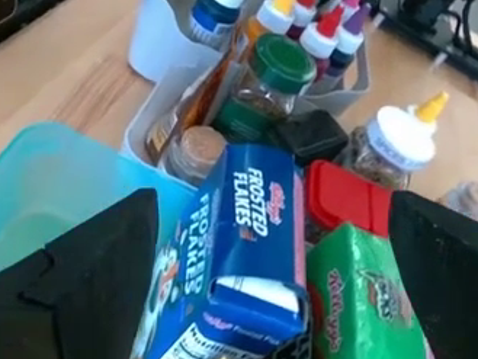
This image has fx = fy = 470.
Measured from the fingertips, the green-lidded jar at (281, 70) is 0.191m away.
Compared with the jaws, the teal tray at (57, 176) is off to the left.
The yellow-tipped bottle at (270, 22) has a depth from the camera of 0.355m.
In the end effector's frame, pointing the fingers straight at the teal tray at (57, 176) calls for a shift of 0.108m left and 0.059m down.
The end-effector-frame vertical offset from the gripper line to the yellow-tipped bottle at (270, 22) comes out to 0.007m up.
